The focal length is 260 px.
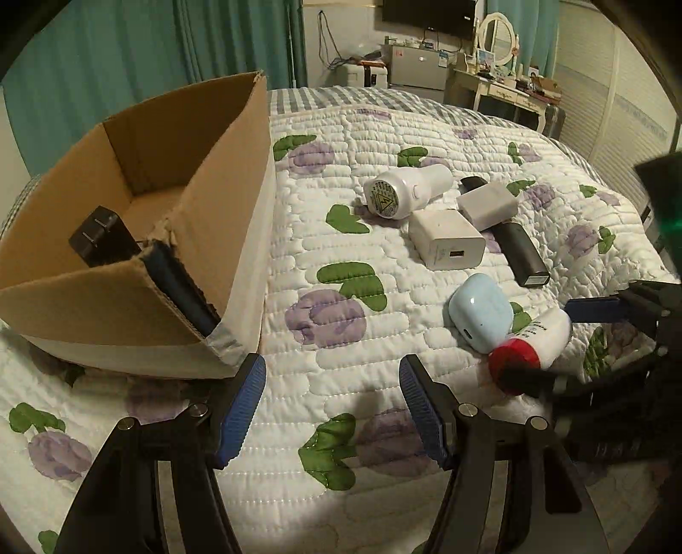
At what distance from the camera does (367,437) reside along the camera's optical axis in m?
0.122

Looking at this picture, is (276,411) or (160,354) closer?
(160,354)

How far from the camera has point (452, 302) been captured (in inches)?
6.35

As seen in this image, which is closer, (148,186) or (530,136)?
(148,186)

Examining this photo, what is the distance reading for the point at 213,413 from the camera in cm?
7.2

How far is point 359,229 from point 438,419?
160 mm

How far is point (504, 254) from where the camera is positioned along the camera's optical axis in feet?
0.655

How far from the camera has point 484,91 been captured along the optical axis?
115.2 cm

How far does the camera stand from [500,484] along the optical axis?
3.61 inches

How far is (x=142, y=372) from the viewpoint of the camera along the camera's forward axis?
0.350 feet

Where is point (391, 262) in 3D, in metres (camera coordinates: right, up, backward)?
(0.044, 0.021, -0.183)

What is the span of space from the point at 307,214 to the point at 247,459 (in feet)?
0.593

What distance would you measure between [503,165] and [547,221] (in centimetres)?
11.2

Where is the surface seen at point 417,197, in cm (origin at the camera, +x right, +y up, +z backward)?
(7.2, 7.7, -19.6)

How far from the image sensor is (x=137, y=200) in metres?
0.231

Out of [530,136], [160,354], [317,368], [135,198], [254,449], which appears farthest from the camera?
[530,136]

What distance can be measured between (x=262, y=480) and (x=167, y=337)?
0.084 metres

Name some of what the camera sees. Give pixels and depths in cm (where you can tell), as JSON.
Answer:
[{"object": "cardboard box", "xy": [141, 239]}, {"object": "flowered quilt", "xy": [341, 307], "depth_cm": 16.3}, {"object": "black charger", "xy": [100, 241]}]
